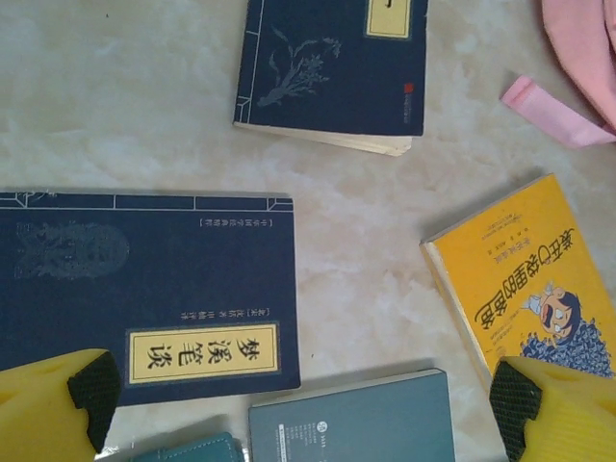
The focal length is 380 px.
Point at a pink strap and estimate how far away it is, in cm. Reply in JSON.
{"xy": [526, 98], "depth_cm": 32.9}
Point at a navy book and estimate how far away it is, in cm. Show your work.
Position in the image: (176, 283)
Edges: (150, 195), (150, 401)
Apparent size = 401 - 195 = 206 px
Physical size: about 12.9 cm
Distance from the camera = focal length * physical size / apparent size = 380 * 12.9 / 206 = 23.8 cm
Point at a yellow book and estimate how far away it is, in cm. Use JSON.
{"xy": [516, 274], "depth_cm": 30.2}
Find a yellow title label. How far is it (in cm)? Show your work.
Position in the image: (210, 351)
Edges: (129, 358), (277, 347)
Apparent size = sqrt((277 - 129)^2 + (358 - 347)^2) = 148 px
Physical size: about 9.2 cm
Distance from the camera = focal length * physical size / apparent size = 380 * 9.2 / 148 = 23.6 cm
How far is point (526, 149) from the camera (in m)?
0.336
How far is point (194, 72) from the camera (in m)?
0.265
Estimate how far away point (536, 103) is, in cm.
33.1
